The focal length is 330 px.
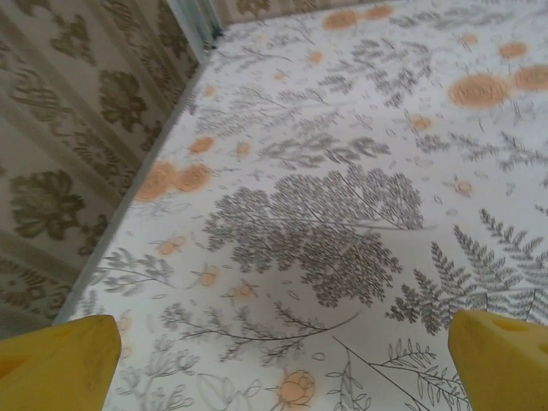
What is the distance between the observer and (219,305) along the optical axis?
0.720 ft

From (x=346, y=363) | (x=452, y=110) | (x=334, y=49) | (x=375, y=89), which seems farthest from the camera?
(x=334, y=49)

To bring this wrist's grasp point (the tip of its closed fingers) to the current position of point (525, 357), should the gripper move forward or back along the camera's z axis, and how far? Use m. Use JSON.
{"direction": "back", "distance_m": 0.028}

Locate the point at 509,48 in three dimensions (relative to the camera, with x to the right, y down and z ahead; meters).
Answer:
(0.192, -0.130, 0.273)

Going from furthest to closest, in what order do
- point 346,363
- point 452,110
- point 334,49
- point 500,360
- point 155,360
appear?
point 334,49 > point 452,110 > point 155,360 > point 346,363 > point 500,360

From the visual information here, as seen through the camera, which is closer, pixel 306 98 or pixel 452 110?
pixel 452 110

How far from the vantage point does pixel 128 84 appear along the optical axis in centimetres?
37.8

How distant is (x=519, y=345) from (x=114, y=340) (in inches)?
3.89

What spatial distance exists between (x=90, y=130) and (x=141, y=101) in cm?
8.2

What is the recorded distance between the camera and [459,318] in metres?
0.088

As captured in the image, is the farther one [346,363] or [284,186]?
[284,186]

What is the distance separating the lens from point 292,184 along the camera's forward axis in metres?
0.258

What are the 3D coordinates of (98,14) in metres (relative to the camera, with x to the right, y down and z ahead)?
(-0.182, -0.195, 0.336)

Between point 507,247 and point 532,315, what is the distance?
0.039 meters

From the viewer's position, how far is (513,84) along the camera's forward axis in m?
0.251

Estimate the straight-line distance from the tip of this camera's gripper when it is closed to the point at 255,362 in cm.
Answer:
11.5

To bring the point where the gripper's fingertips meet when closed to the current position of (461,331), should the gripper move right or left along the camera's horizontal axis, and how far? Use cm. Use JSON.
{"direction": "right", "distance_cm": 4.7}

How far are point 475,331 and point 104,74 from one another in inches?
15.44

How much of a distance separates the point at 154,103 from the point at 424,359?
0.394 meters

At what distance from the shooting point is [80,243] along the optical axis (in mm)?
332

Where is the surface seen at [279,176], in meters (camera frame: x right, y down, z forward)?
(0.002, -0.023, 0.266)

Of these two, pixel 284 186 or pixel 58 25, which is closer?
pixel 284 186

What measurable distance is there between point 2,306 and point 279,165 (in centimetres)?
25.5

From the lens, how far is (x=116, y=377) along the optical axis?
0.694 ft

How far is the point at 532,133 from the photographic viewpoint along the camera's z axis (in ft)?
0.735

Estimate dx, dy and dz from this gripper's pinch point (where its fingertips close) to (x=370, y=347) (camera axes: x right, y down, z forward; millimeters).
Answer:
(49, 42, 87)

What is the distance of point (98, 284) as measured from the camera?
25.7cm
